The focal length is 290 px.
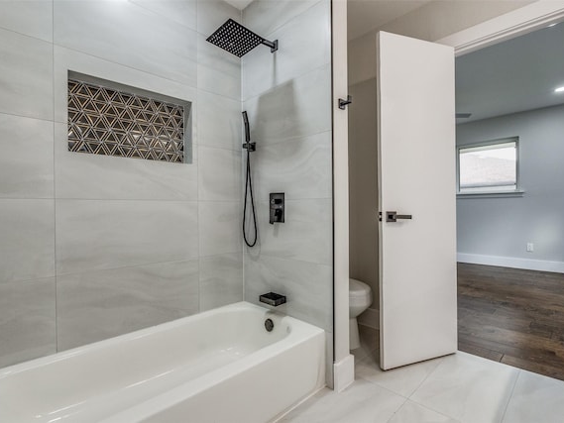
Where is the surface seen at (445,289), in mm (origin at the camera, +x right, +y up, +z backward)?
(1127, -541, -2003)

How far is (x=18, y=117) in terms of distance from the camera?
128 centimetres

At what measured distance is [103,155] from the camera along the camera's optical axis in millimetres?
1551

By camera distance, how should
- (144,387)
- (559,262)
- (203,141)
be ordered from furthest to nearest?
(559,262) → (203,141) → (144,387)

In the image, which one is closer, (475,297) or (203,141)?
(203,141)

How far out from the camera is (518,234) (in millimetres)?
4661

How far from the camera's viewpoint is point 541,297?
127 inches

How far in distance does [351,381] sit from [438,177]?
143cm

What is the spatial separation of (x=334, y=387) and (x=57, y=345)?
1.46 metres

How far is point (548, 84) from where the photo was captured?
369 cm

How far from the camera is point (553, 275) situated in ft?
13.6

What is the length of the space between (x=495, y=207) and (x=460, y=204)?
53 cm

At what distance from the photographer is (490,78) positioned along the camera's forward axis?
353cm

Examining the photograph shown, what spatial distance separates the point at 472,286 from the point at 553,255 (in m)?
1.78

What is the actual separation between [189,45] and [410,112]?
1519 millimetres

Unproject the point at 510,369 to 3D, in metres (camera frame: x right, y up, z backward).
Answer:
(1.44, -0.99, -1.83)

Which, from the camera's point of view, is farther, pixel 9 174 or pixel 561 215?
pixel 561 215

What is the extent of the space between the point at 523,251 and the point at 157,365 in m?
5.44

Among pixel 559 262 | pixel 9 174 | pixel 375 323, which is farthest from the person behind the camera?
pixel 559 262

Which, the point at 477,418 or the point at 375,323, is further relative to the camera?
the point at 375,323

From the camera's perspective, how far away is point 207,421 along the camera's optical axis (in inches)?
43.0

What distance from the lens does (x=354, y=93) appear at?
2.70 m

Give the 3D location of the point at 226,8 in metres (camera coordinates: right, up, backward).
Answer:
(-0.41, 1.49, -2.10)
